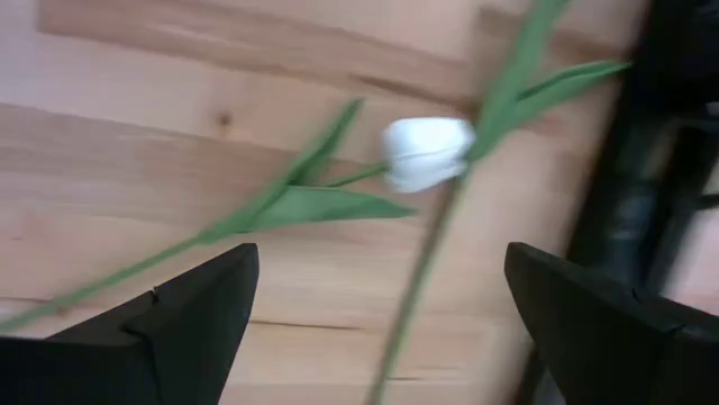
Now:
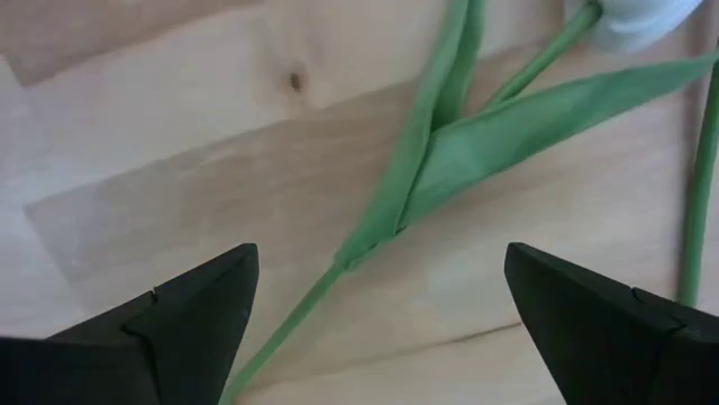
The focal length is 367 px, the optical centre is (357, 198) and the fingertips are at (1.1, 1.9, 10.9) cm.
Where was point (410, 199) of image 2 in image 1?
[258, 216]
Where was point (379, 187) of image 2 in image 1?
[248, 202]
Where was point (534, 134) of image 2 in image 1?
[331, 210]
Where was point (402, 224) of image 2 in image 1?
[248, 229]
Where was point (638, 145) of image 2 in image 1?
[397, 243]
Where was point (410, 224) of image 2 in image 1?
[254, 231]
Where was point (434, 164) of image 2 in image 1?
[281, 202]
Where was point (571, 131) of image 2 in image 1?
[348, 216]
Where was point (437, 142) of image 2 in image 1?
[288, 191]
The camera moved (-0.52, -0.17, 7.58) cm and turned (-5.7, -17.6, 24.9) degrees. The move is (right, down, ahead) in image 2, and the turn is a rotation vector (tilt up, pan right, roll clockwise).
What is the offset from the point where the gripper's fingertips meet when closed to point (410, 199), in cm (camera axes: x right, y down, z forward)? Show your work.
In image 1: (258, 216)
Lens distortion: small
With the camera's turn undone = (258, 216) rotated by (5.7, 17.6, -24.9) degrees = (378, 195)
Disparity in x = 378 - 410 = -32 px
Pixels from centre = 378 - 357 = 21 px
Depth = (focal length · move right - pixels from centre · move ahead) / disparity = (367 · (-0.52) - 21 · 7.58) / (-32) = (-190.84 - 159.18) / (-32) = -350.02 / (-32) = 10.9 cm
Right of the camera = (x - centre x) · depth / focal length = (410 - 357) · 10.9 / 367 = 1.6 cm
Down from the camera = (y - centre y) · depth / focal length = (199 - 198) · 10.9 / 367 = 0.0 cm
From the fingertips = (right, down, depth) - fingertips = (1.6, 0.0, 10.9) - (1.1, 1.9, 10.9) = (0.5, -1.9, 0.0) cm
Would the fingertips close on that exact spot? maybe
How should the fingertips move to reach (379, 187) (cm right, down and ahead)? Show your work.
In image 1: (248, 202)
Lens distortion: small, but there's too little parallax to triangulate reliably
Depth ≈ 11.9 cm
Right of the camera = (x - centre x) · depth / focal length = (379 - 357) · 11.9 / 367 = 0.7 cm
Down from the camera = (y - centre y) · depth / focal length = (187 - 198) · 11.9 / 367 = -0.4 cm
From the fingertips = (right, down, depth) - fingertips = (0.7, -0.4, 11.9) - (1.1, 1.9, 10.9) = (-0.4, -2.3, 1.0) cm
Would the fingertips close on that exact spot? no
